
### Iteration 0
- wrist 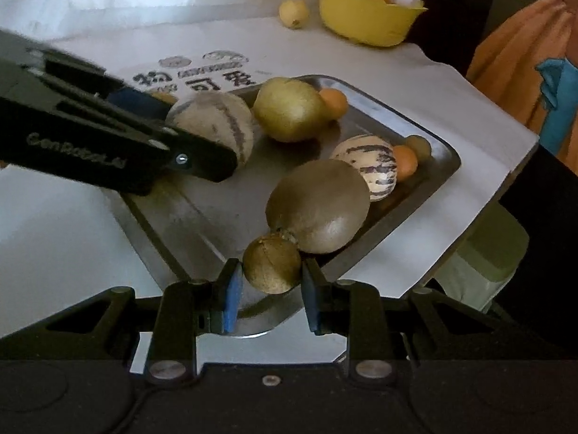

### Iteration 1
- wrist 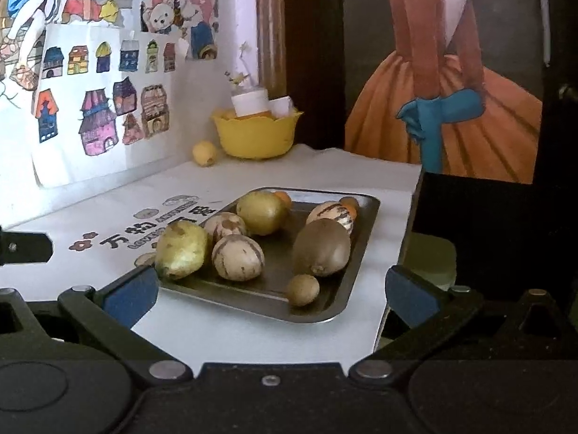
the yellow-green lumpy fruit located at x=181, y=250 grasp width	0.053 metres
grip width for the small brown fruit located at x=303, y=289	0.027 metres
